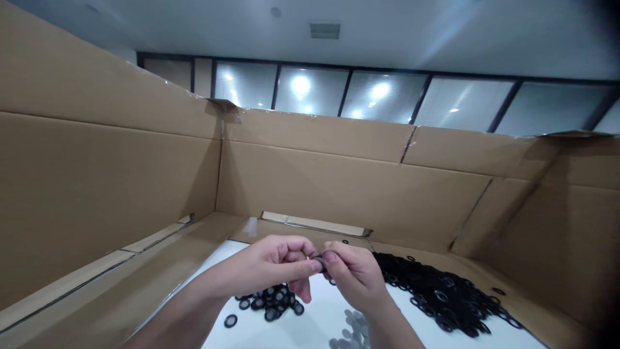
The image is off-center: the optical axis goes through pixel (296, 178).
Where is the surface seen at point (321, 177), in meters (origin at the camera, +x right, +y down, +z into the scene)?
(0.103, -0.004, 0.634)

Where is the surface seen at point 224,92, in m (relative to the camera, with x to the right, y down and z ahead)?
(-1.235, -1.949, 2.625)

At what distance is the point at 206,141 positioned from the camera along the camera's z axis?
0.569 m

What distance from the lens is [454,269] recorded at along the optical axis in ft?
1.779

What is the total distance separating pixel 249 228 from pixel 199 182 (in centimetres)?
31.9

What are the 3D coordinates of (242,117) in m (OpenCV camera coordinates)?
(-0.217, -0.323, 0.616)

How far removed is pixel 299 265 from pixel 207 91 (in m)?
3.299

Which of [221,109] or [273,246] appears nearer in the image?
[273,246]

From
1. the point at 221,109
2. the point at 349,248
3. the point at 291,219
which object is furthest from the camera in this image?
the point at 291,219

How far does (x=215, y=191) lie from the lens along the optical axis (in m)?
0.720

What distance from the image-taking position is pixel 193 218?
2.064ft

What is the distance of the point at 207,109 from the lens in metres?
0.549

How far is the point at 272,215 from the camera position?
31.22 inches

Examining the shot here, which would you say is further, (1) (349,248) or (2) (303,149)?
(2) (303,149)

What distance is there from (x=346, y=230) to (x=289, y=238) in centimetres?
64.1

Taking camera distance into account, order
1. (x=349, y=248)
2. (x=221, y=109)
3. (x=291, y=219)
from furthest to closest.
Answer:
(x=291, y=219) > (x=221, y=109) > (x=349, y=248)

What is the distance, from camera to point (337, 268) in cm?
16.1

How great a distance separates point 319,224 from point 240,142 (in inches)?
24.85

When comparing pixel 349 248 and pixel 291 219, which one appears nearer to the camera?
pixel 349 248

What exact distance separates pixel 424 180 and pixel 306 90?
3.338 metres

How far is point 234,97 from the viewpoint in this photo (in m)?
2.992

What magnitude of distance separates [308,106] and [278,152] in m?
4.252

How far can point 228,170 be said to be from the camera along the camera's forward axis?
68.7cm
